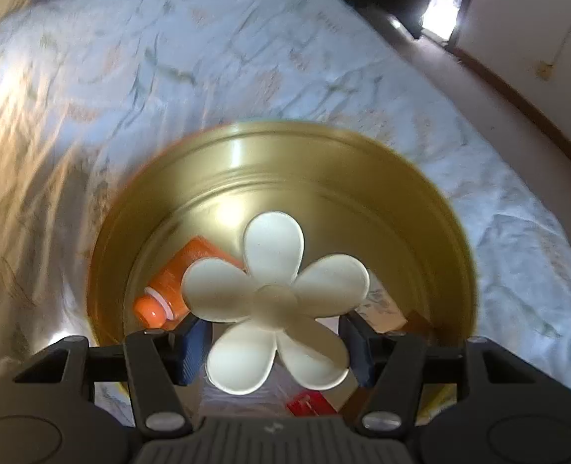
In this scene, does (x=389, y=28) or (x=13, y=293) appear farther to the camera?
(x=389, y=28)

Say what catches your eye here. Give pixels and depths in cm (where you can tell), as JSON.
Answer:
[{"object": "cream flower-shaped hair clip", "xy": [273, 296], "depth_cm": 13.8}, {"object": "round gold tin", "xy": [278, 168], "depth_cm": 34.3}, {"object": "orange tube", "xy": [174, 286]}]

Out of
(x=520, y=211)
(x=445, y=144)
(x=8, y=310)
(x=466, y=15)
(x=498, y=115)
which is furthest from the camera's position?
(x=466, y=15)

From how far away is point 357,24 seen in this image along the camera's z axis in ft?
2.140

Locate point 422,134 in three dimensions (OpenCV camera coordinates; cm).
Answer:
(17.5, -12.3, 43.9)

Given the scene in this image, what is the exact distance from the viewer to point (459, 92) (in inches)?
68.52

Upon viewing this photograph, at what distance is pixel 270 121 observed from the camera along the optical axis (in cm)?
31.0

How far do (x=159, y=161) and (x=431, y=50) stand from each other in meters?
2.336

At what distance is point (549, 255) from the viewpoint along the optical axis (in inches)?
13.78

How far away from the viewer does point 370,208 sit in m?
0.350

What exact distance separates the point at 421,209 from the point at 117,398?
0.941 ft

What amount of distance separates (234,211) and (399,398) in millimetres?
288

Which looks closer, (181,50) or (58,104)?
(58,104)

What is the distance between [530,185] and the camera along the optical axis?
1341 mm

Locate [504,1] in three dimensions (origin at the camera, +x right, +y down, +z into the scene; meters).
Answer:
(1.297, -1.345, 1.574)

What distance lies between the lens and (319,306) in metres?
0.136

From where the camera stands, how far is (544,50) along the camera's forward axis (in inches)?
57.84

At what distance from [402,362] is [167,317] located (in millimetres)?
218
